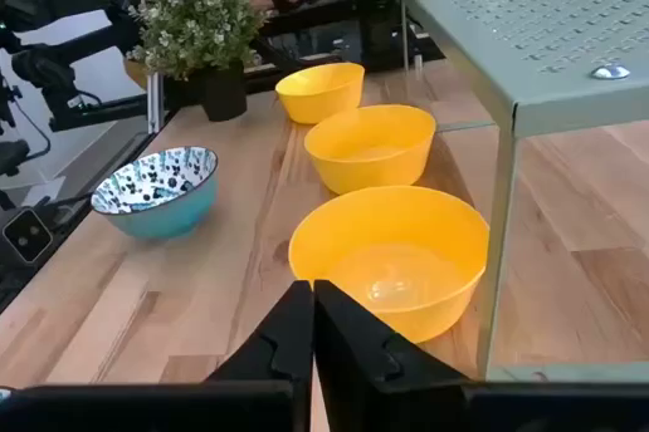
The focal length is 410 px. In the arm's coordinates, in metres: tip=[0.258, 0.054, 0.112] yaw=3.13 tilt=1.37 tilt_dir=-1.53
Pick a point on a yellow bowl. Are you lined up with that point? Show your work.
Yellow bowl: pixel (390, 240)
Where the gripper would land if it went straight down: below the image
Error right in the image ≈ 0.048 m
Error up in the image ≈ 0.167 m
Image right, in the arm's axes = (cos(yaw), sin(yaw)) = (cos(3.13), sin(3.13)) = (-1.000, 0.012)
Image up, in the arm's axes = (-sin(yaw), cos(yaw)) = (-0.012, -1.000)
Move = error right · image right + error up · image up = 0.048 · (-1.000, 0.012) + 0.167 · (-0.012, -1.000) = (-0.050, -0.166) m
Goal = tip + move = (0.258, 0.054) + (-0.050, -0.166) = (0.208, -0.112) m
Length of the move = √((-0.050)² + (-0.166)²) = 0.173 m
Lined up (within 0.02 m)? 0.173 ≥ 0.02, so no
